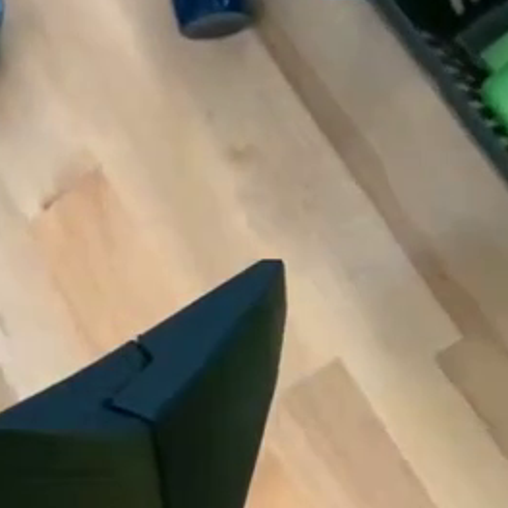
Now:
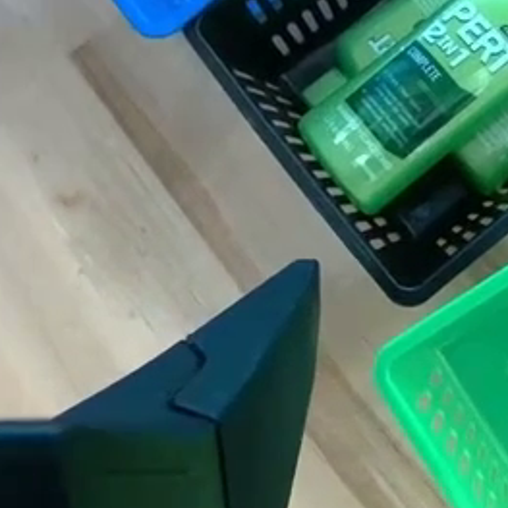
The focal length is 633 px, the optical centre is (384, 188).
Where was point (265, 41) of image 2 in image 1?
[444, 0]
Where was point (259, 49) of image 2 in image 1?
[439, 8]
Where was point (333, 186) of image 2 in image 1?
out of view
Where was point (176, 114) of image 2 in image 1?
[345, 74]
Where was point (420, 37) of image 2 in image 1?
out of view
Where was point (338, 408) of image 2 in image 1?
[499, 378]
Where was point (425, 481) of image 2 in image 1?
out of view
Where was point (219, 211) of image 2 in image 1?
[385, 173]
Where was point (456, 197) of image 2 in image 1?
out of view
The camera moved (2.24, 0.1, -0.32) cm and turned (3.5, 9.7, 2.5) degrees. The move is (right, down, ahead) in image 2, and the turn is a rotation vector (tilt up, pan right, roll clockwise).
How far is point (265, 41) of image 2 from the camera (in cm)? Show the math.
In image 1: (444, 0)
Lens distortion: small
Without the rotation = (444, 0) rotated by (-3.5, -9.7, -2.5) degrees = (329, 41)
Shift in x = 329 - 265 = 64 px
Pixels from centre = 329 - 384 = -55 px
Depth = (focal length × move right - pixels from centre × move ahead) / shift = (633 × 2.24 - (-55) × (-0.32)) / 64 = (1417.92 - 17.6) / 64 = 1400.32 / 64 = 21.9 cm
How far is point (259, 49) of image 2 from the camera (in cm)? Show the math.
In image 1: (439, 8)
Lens distortion: small
Without the rotation = (439, 8) rotated by (-3.5, -9.7, -2.5) degrees = (325, 49)
Shift in x = 325 - 259 = 66 px
Pixels from centre = 325 - 384 = -59 px
Depth = (focal length × move right - pixels from centre × move ahead) / shift = (633 × 2.24 - (-59) × (-0.32)) / 66 = (1417.92 - 18.88) / 66 = 1399.04 / 66 = 21.2 cm
